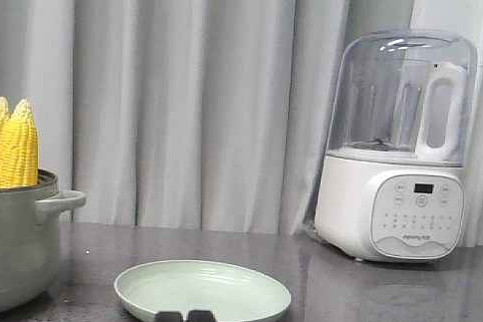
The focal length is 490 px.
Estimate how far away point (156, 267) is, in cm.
62.8
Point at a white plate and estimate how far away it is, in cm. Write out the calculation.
Position in the image: (247, 299)
Edges: (115, 282), (286, 308)
Apparent size = √((286 - 115)² + (308 - 282)²) = 173 px
Actual size ≈ 19.2 cm
Depth = focal length · actual size / apparent size = 490 · 19.2 / 173 = 54.4 cm
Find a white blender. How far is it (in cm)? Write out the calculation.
Position in the image: (390, 199)
Edges: (385, 260), (404, 30)
Apparent size = √((404 - 385)² + (260 - 30)²) = 231 px
Actual size ≈ 35.9 cm
Depth = focal length · actual size / apparent size = 490 · 35.9 / 231 = 76.2 cm
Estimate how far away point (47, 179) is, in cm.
58.7
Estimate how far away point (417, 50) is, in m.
0.77
